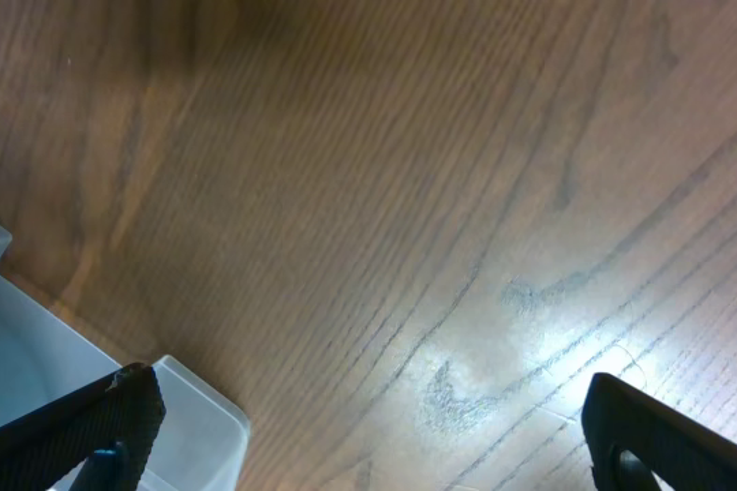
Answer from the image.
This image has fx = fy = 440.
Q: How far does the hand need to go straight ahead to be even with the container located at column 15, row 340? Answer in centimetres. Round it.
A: 12 cm
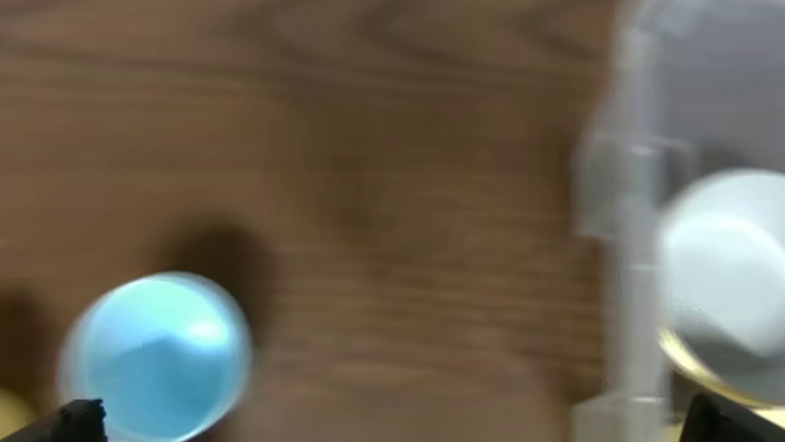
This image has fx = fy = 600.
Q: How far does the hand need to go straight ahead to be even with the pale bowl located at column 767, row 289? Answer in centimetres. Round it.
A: 22 cm
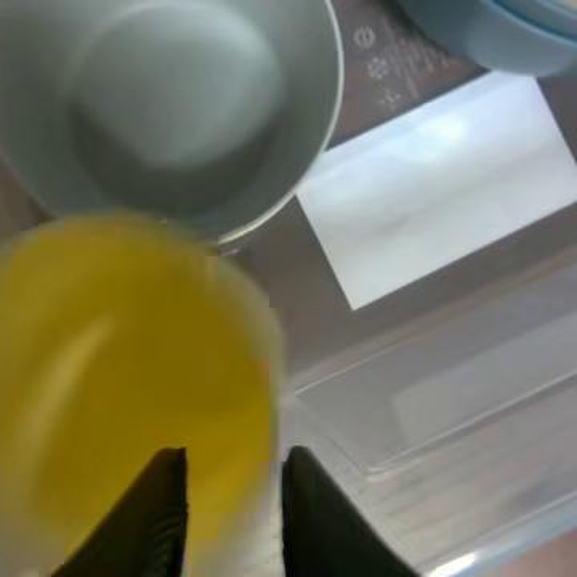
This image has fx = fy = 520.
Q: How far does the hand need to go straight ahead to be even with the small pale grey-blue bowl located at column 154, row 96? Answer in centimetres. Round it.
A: 16 cm
